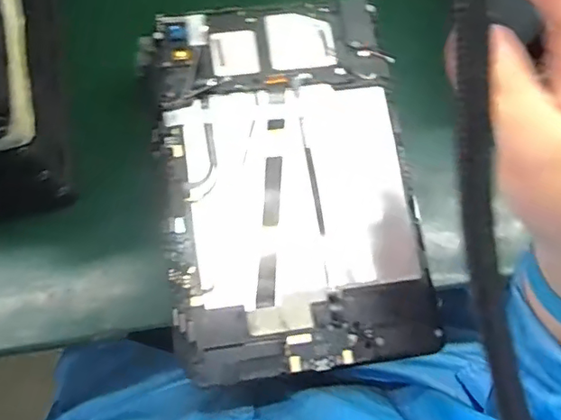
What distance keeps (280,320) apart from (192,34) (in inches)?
7.58

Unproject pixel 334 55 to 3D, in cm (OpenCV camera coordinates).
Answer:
(3.5, -10.1, 37.4)

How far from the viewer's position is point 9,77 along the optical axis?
334mm

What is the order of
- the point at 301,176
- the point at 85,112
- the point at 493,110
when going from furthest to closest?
the point at 85,112 > the point at 301,176 > the point at 493,110

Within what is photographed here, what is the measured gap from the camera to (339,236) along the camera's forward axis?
0.34 metres

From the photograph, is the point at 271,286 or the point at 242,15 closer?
the point at 271,286

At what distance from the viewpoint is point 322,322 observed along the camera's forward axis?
1.072 feet

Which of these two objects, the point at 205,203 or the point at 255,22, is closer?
the point at 205,203

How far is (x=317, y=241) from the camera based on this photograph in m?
0.34

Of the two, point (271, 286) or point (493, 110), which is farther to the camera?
point (271, 286)

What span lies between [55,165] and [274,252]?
180mm

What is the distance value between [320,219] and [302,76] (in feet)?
0.32

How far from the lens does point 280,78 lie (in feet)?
1.20

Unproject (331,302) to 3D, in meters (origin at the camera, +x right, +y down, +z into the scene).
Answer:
(0.030, 0.055, 0.331)

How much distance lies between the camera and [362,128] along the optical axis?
1.194 ft

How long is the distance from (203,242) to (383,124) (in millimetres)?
138

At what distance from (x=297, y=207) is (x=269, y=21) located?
0.13 metres

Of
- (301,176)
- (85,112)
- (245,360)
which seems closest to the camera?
(245,360)

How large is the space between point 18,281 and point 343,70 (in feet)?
0.99

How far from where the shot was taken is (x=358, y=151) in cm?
35.9

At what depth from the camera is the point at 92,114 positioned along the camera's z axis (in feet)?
1.45

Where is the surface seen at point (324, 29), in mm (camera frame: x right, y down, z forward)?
(29, -120, 379)

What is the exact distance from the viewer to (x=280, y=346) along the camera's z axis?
1.057ft
